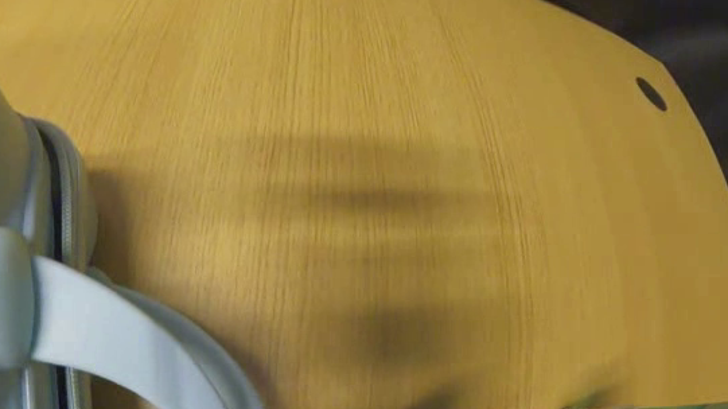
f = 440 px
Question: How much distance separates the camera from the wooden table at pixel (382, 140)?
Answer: roughly 261 mm

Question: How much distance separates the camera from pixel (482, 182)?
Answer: roughly 271 mm

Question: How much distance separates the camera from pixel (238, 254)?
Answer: roughly 203 mm

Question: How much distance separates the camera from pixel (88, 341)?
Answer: roughly 86 mm

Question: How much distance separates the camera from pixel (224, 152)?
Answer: roughly 226 mm

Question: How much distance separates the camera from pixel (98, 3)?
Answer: roughly 276 mm

